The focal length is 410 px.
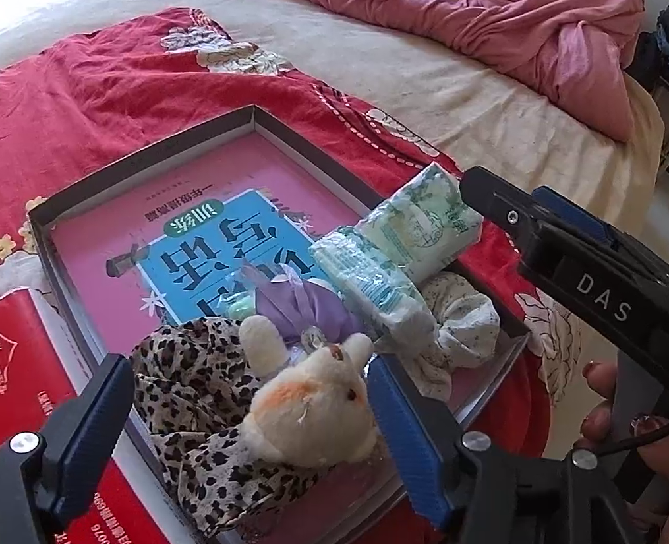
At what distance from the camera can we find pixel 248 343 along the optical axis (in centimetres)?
17.2

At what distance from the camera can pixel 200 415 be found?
0.165m

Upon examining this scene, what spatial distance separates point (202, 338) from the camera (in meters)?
0.189

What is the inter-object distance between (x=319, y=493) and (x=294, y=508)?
0.016m

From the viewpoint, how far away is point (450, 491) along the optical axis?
7.3 cm

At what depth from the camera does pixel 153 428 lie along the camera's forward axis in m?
0.155

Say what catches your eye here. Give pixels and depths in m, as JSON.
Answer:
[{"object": "white dotted cloth", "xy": [456, 320], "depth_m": 0.252}, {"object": "shallow grey tray", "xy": [138, 157], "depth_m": 0.292}, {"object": "red tissue box", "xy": [20, 385], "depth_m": 0.129}, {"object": "leopard-print cloth", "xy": [191, 406], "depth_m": 0.163}, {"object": "red floral cloth", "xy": [8, 109], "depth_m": 0.353}, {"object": "white plush toy", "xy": [311, 412], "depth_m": 0.149}]

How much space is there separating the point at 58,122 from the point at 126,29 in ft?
0.816

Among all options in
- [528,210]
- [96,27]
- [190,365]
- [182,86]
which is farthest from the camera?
[96,27]

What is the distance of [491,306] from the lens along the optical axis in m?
0.243

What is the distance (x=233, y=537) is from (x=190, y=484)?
68mm

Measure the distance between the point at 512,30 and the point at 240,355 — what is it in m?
0.635

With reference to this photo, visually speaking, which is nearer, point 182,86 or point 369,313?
point 369,313

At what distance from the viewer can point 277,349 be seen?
0.567 feet

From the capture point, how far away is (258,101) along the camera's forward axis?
0.383m

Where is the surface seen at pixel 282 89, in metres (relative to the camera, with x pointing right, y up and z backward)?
(-0.048, 0.189, -0.388)

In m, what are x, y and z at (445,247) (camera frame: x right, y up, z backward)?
(0.072, 0.015, -0.256)

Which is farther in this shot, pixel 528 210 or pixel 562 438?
pixel 562 438
